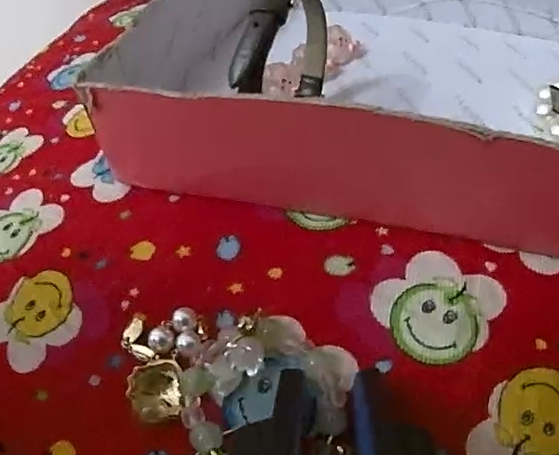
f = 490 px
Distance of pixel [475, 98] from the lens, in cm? About 19.7 cm from the camera.
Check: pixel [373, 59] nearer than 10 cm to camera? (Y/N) N
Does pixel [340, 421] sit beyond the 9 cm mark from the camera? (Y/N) Y
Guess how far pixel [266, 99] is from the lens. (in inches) I'd say 5.0 in.
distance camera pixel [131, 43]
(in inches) I'd say 7.0 in.
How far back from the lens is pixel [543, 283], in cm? 13.6 cm or so.
